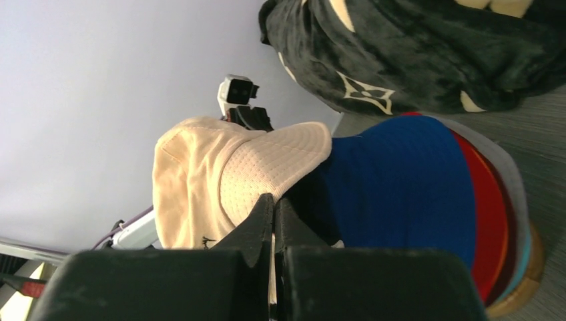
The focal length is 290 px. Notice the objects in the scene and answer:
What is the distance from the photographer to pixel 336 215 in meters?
0.175

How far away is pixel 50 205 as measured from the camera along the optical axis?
0.843 m

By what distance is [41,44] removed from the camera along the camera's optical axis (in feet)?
2.333

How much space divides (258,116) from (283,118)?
0.452 metres

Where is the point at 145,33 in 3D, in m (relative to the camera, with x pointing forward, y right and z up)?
(0.748, -0.349, 0.340)

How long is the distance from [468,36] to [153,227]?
22.38 inches

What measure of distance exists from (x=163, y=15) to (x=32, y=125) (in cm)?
45.9

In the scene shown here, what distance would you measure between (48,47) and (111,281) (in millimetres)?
936

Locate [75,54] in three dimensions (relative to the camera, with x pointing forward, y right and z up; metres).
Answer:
(0.732, -0.522, 0.281)

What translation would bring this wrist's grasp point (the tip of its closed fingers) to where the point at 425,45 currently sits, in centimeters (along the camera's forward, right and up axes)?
(19.4, 17.8, 16.0)

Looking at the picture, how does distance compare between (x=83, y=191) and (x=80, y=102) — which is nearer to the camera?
(x=80, y=102)

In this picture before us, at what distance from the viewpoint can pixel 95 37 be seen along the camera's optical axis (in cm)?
72.9

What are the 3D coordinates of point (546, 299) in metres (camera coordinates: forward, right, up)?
(0.288, 0.268, -0.135)

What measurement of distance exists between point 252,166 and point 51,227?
998 millimetres

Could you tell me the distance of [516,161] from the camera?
0.357 meters

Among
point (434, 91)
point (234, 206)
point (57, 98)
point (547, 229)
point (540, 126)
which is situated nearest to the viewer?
point (234, 206)

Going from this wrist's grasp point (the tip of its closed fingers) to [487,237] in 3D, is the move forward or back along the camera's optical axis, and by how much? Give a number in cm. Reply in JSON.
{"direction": "forward", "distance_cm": 7.9}

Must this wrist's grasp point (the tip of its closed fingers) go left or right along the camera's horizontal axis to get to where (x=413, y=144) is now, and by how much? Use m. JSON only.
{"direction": "right", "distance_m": 0.114}

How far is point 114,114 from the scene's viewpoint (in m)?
0.796

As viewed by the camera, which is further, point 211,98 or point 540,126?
point 211,98

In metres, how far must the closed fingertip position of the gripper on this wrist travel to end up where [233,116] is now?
0.315

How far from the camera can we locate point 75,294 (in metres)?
0.031

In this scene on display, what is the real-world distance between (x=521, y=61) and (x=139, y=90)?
2.666ft

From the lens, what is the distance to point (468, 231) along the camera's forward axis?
0.677ft

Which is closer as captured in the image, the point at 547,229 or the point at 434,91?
the point at 547,229

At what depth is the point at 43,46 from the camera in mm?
713

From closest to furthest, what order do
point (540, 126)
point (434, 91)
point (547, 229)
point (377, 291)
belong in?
point (377, 291) → point (547, 229) → point (540, 126) → point (434, 91)
